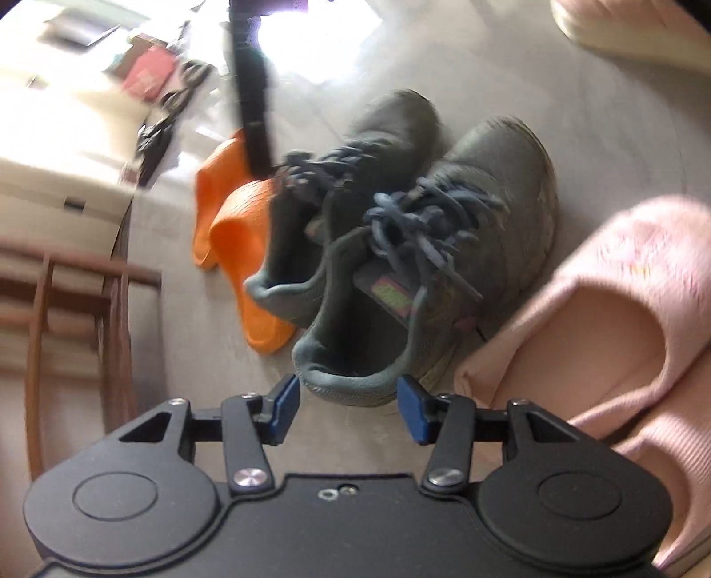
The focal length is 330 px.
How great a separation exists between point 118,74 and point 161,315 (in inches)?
89.44

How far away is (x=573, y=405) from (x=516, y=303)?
7.2 centimetres

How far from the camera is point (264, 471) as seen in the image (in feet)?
0.199

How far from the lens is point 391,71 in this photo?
287 mm

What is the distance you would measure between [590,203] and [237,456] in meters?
0.218

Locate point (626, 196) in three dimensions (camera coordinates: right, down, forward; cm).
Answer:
(16.8, -6.5, 14.1)

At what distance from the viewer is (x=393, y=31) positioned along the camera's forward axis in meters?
0.300

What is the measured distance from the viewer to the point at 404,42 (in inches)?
11.23

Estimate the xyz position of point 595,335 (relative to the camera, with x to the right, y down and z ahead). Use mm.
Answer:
(137, 18, 148)

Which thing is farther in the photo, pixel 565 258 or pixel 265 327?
pixel 265 327

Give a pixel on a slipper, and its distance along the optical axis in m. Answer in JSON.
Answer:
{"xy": [622, 303], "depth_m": 0.138}

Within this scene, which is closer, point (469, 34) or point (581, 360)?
point (581, 360)

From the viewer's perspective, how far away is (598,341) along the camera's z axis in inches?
5.75

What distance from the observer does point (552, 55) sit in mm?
175

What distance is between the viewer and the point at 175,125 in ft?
2.925

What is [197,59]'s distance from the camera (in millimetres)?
870

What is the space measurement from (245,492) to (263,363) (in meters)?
0.288

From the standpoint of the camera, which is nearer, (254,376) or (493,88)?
(493,88)
